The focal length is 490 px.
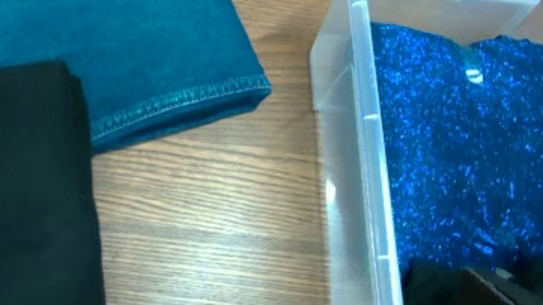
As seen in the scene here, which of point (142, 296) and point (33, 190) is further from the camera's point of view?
point (142, 296)

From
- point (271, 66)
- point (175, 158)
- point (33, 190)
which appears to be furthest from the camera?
point (271, 66)

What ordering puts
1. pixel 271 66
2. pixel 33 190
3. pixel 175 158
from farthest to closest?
pixel 271 66
pixel 175 158
pixel 33 190

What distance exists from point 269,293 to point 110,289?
0.118m

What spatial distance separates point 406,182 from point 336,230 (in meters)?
0.066

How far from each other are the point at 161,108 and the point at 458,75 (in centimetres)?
24.5

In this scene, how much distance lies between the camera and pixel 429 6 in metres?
0.412

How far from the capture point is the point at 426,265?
37.5cm

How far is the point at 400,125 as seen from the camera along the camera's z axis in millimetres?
396

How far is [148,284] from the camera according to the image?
359mm

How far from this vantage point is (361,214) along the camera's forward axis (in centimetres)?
35.9

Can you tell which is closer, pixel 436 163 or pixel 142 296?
pixel 142 296

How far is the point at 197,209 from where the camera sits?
0.386 meters

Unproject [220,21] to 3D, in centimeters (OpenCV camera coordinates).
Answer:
(-4.2, -10.6, 38.8)

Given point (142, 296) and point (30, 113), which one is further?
point (142, 296)

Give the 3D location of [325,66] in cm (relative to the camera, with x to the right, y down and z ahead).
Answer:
(4.6, -7.4, 42.3)

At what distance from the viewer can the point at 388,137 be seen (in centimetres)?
39.2

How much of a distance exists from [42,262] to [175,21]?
199mm

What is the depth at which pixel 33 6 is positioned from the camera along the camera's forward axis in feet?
1.144

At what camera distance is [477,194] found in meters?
0.397

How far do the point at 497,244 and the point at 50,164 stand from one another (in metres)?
0.327

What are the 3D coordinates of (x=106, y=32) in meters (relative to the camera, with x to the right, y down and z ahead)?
(-0.126, -0.091, 0.355)

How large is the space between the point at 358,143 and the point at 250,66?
0.121 metres
